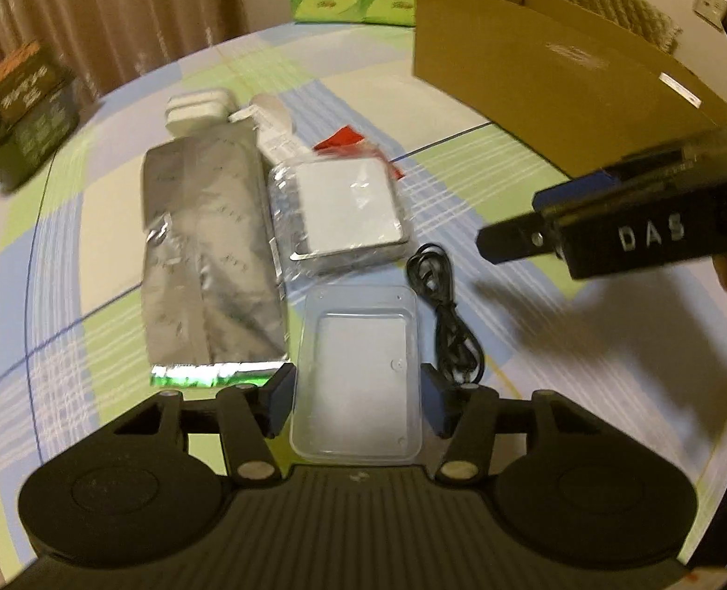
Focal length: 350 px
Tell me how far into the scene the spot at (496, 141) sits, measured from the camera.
Close to 29.0cm.
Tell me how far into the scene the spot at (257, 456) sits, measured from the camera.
Close to 6.5cm.
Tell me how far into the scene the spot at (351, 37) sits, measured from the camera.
Close to 42.8cm.
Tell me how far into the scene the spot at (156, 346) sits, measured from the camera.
Close to 16.8cm.
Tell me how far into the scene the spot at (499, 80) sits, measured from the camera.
Close to 26.2cm.
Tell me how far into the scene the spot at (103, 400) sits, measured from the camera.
Close to 16.8cm.
